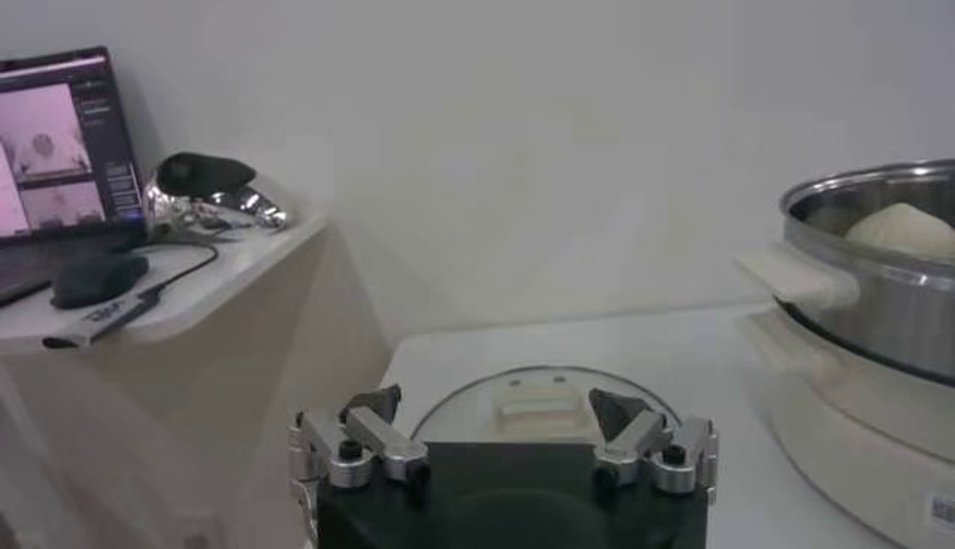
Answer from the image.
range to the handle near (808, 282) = 32.3 cm
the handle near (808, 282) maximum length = 7.4 cm
